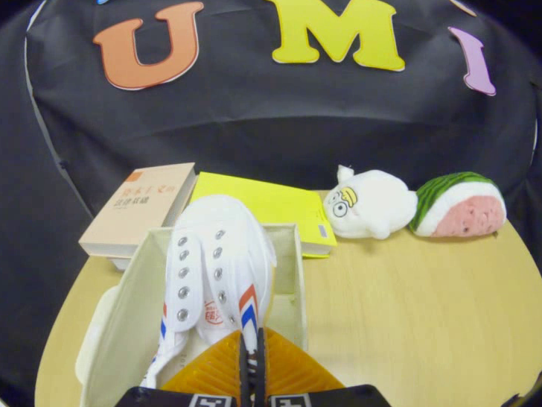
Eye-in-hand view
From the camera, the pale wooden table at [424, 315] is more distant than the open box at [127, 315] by 103 mm.
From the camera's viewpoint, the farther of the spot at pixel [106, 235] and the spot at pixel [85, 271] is the spot at pixel [85, 271].
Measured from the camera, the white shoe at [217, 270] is 146 mm away.
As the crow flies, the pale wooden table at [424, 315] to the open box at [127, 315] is 440 mm.
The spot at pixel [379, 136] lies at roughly 598 mm from the camera.
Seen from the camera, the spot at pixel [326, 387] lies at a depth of 66 mm.
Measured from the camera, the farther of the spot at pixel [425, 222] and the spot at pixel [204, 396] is the spot at pixel [425, 222].
